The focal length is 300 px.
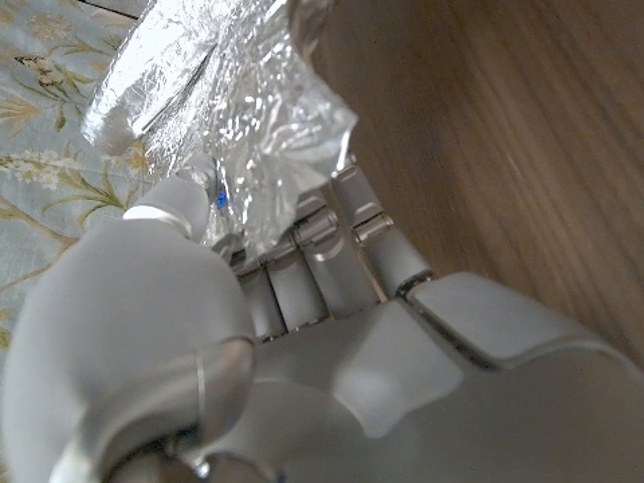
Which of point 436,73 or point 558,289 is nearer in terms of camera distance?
point 558,289

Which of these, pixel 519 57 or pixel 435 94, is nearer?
pixel 519 57

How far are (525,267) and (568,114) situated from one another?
0.075m

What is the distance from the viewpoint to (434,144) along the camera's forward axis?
23.7 cm

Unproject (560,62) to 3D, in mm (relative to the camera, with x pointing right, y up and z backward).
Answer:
(122, 86, -181)

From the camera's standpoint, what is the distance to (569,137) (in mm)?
175

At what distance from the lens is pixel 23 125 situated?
0.421 metres

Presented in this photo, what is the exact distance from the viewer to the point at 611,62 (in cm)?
16.6

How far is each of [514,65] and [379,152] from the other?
105 millimetres

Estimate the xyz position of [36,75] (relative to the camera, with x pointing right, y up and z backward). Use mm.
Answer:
(-523, 281, -478)

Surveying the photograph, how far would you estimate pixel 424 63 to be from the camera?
24.9 centimetres

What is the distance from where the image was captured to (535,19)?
19.2 cm

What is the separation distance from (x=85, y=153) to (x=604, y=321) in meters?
0.638

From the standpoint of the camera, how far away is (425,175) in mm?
239

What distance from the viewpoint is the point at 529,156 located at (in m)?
0.188

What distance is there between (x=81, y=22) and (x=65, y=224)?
487 mm

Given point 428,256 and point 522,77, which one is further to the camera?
point 428,256

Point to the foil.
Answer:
(235,114)
